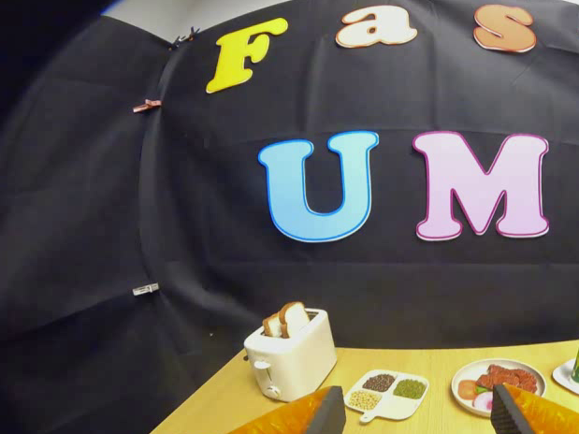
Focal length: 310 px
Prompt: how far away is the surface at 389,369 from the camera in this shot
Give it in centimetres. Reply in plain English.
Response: 61.5 cm.

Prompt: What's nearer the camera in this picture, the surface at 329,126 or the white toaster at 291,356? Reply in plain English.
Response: That would be the white toaster at 291,356.

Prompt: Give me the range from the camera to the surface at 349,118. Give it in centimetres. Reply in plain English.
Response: 75.8 cm.

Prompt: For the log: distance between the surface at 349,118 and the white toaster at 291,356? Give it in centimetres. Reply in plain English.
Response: 65.2 cm or so.

